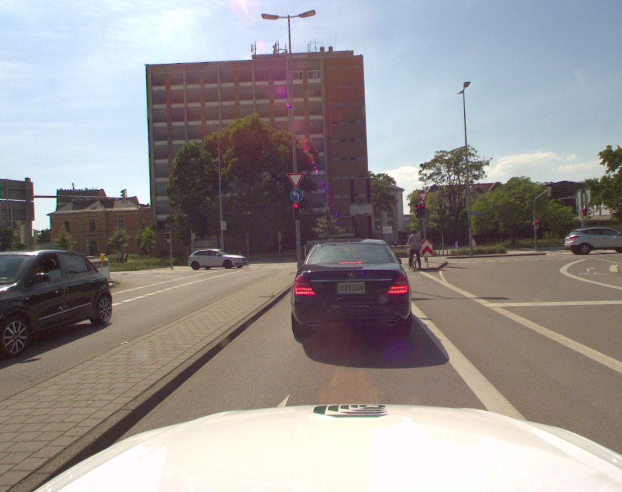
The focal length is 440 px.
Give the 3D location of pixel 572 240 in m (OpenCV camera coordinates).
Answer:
(16.51, -0.33, 26.73)

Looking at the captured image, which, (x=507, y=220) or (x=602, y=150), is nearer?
(x=507, y=220)

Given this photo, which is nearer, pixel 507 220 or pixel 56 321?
pixel 56 321

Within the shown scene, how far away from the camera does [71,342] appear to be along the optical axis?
7532 millimetres

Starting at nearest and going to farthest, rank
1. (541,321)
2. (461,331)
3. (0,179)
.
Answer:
1. (461,331)
2. (541,321)
3. (0,179)

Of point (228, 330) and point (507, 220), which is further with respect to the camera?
point (507, 220)

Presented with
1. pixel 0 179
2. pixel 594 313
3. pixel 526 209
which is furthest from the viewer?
pixel 526 209

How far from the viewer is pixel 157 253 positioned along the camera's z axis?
7682 centimetres

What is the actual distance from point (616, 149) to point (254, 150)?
47223mm

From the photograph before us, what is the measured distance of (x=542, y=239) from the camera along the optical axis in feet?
167

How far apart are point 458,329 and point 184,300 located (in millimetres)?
7838

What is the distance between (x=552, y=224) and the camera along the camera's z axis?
162 ft

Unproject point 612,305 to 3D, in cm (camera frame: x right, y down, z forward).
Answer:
(636, 123, 891)

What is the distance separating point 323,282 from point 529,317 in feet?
14.2

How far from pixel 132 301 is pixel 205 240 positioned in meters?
66.8

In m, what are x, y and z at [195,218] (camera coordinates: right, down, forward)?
(-15.70, -3.80, 61.97)

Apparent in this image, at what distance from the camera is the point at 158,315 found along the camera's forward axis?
9732 millimetres

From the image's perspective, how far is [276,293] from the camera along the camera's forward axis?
11.8 metres

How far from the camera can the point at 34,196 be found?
28215mm

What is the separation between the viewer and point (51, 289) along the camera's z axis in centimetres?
761

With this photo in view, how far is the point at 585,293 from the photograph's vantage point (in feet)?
35.7

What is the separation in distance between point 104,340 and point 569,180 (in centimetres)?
8312

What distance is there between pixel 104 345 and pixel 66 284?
1.78 m
